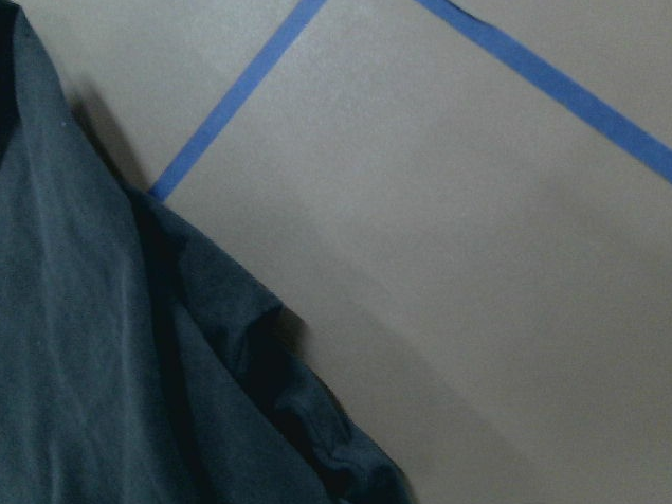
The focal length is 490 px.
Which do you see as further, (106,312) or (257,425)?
(106,312)

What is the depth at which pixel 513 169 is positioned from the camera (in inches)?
7.35

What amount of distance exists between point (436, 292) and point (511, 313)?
0.029 m

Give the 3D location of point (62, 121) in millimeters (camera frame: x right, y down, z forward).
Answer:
(-130, -62, 232)

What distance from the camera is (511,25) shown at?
192 mm

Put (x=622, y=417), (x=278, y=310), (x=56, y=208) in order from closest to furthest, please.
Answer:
(x=622, y=417) < (x=278, y=310) < (x=56, y=208)

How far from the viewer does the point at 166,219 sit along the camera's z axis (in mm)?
218

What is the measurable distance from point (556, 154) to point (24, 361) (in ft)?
0.837

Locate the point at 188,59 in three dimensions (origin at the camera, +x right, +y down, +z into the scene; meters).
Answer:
(-0.070, -0.091, 0.231)

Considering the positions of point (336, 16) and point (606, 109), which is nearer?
point (606, 109)

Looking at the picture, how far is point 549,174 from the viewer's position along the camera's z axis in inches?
7.21

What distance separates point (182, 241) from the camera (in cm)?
21.5

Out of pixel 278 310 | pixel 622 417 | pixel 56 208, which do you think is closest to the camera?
pixel 622 417

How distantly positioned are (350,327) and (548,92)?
0.390 ft

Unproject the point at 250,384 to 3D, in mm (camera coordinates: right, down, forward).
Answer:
(-34, 53, 196)

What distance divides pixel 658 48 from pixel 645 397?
12.5 centimetres

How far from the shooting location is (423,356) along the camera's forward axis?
0.624ft

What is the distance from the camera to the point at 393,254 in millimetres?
197

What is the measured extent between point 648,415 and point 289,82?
0.190 metres

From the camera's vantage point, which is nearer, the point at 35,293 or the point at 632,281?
the point at 632,281

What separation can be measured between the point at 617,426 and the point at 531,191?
0.089 metres

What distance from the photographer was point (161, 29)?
23.7cm

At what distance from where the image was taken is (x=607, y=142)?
0.587ft
